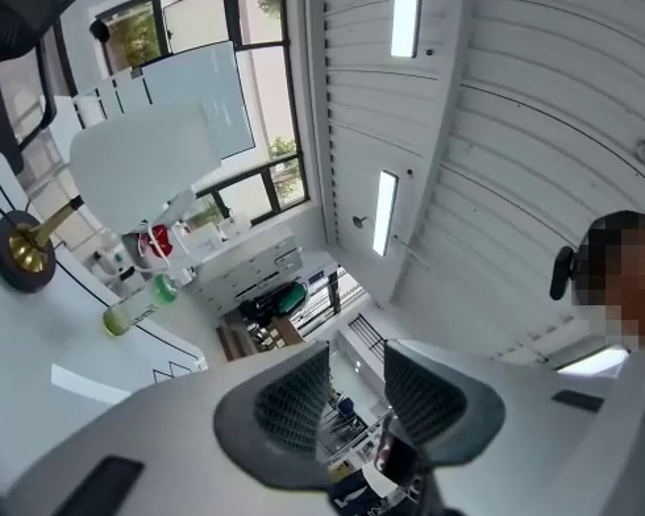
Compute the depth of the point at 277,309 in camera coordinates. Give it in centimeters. About 389.6 centimeters from the camera.
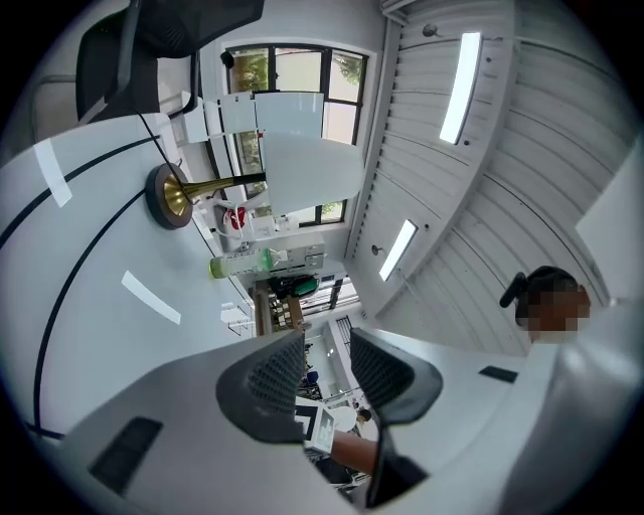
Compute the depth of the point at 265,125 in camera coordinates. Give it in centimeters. About 146.4 centimeters from the camera.
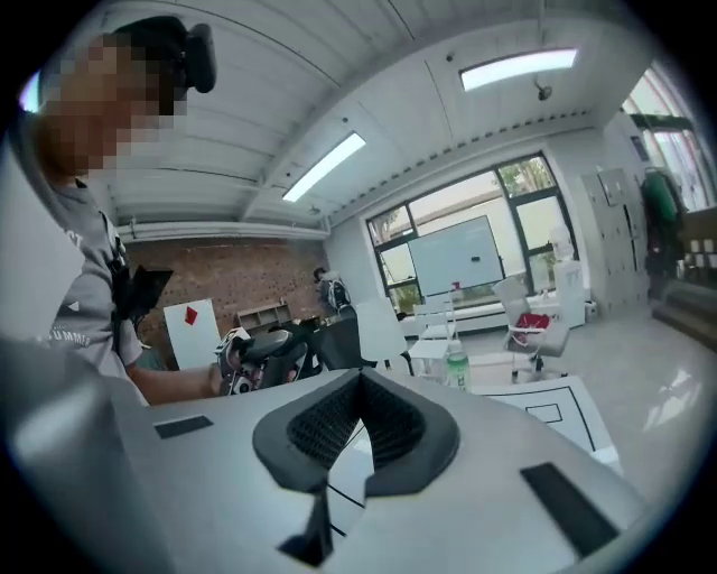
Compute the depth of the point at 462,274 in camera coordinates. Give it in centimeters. About 206.2 centimeters from the camera.
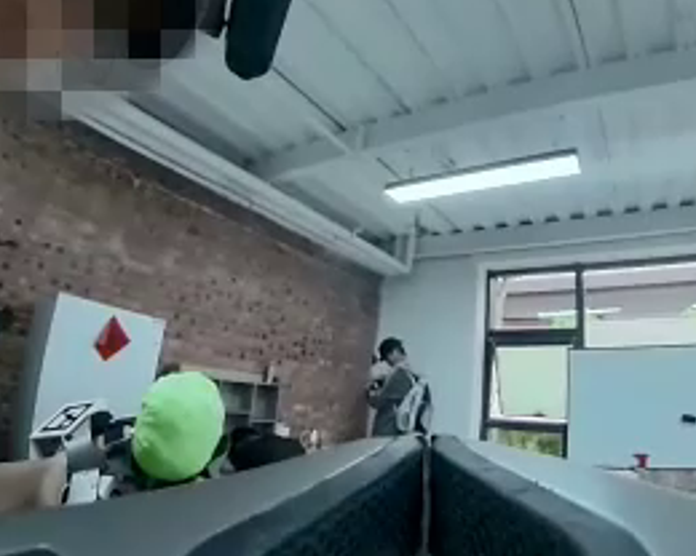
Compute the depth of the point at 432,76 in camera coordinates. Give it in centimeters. About 184.4 centimeters from the camera.
